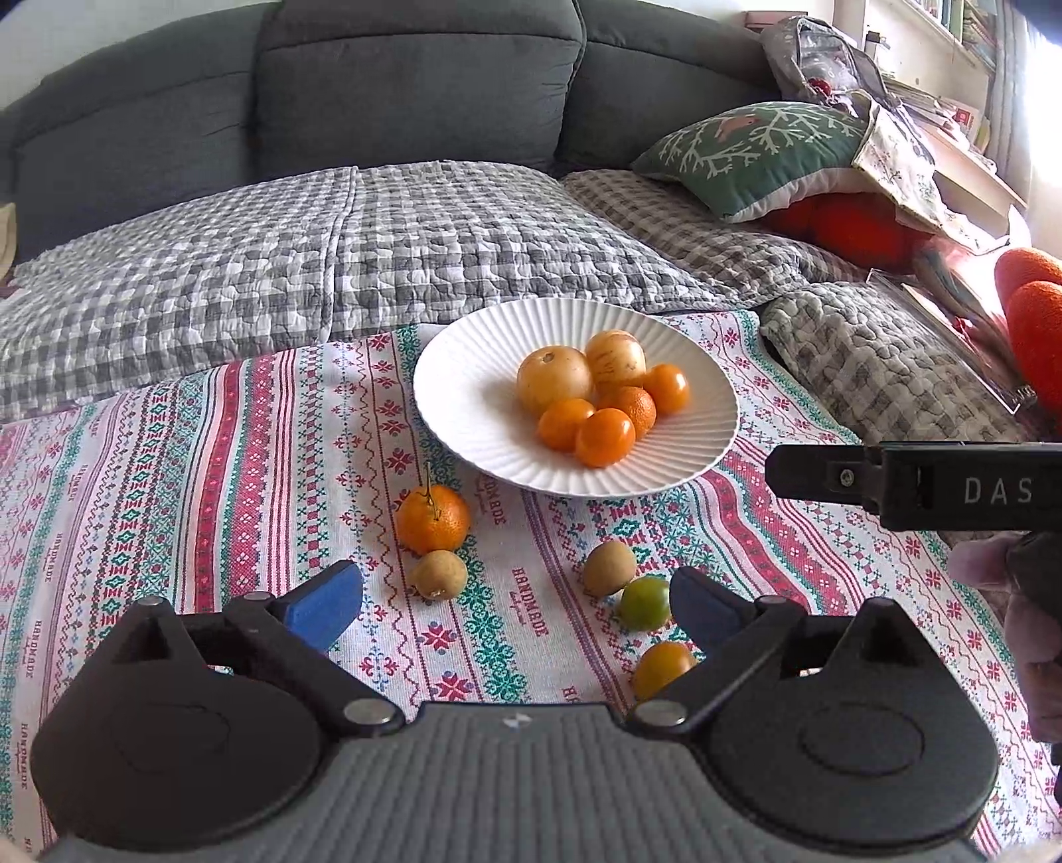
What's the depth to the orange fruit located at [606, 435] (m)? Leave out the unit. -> 0.275
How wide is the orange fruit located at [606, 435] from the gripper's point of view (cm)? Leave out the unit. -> 3.7
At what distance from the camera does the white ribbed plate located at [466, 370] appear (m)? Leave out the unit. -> 0.341
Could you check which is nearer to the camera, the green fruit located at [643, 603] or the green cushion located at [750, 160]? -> green fruit
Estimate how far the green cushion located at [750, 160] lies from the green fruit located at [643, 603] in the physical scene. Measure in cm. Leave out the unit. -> 55.1
